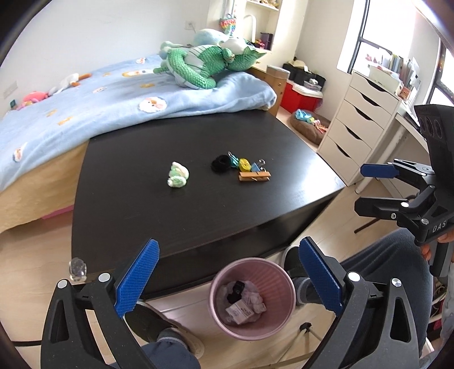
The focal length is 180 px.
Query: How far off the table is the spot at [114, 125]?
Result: 19 millimeters
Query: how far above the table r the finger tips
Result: 113 millimeters
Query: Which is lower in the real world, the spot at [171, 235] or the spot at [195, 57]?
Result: the spot at [171, 235]
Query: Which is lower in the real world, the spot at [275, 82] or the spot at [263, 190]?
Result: the spot at [263, 190]
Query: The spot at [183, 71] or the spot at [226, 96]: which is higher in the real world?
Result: the spot at [183, 71]
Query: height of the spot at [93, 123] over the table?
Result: 36 millimeters
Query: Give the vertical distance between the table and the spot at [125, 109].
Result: 42 millimeters
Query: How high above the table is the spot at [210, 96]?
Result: 46 millimeters
